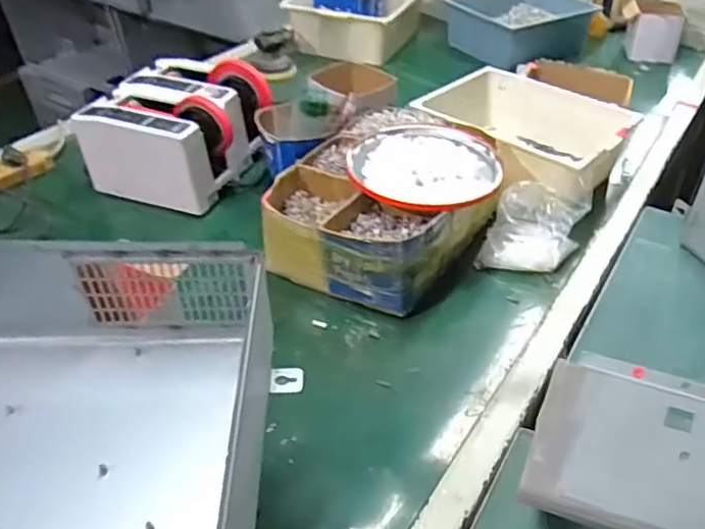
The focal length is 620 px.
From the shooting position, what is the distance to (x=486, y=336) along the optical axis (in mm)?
852

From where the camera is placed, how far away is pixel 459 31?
1.608 meters

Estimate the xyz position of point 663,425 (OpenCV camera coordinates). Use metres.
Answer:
(0.205, 0.105, 0.373)

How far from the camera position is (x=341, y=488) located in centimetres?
67.6

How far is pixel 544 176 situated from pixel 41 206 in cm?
80.4

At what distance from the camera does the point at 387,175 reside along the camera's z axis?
94.8 cm

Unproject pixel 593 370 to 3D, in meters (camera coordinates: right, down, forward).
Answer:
(0.162, 0.071, 0.393)

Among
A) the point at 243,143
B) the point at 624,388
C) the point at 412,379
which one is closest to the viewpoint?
the point at 624,388

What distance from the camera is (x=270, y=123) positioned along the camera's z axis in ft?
3.541

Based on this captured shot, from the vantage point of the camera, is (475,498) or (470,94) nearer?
(475,498)

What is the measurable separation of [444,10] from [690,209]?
941mm

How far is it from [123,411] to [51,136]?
0.806m

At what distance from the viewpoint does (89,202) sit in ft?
3.655

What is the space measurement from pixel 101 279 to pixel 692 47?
5.232ft

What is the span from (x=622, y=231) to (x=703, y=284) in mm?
163

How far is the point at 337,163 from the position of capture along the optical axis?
1014 millimetres

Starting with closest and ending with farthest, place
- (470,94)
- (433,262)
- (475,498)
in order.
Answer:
1. (475,498)
2. (433,262)
3. (470,94)

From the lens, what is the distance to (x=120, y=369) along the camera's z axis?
0.607m

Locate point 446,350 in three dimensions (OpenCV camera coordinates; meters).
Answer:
(0.131, 0.119, 0.837)

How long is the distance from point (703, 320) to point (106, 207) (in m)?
0.967

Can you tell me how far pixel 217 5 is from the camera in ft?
5.605

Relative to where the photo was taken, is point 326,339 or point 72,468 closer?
point 72,468

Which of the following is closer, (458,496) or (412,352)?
(458,496)
